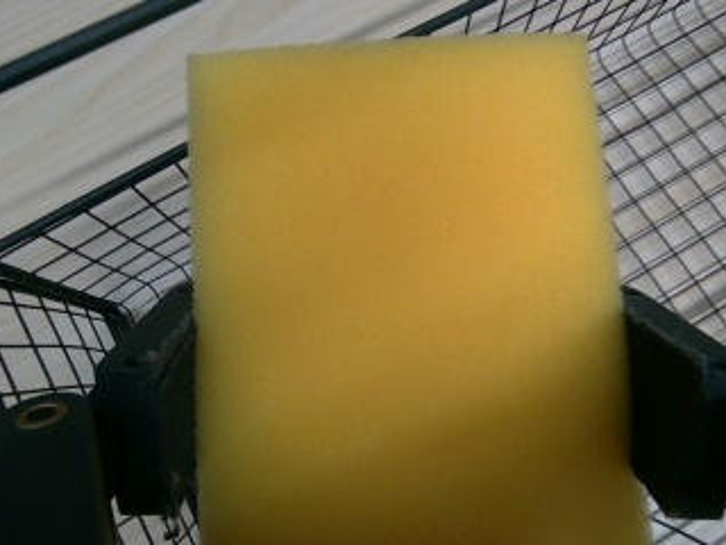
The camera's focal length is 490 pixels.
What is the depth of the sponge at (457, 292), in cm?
7.9
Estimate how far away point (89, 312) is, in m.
0.192
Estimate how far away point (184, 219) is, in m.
0.199
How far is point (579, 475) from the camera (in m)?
0.077
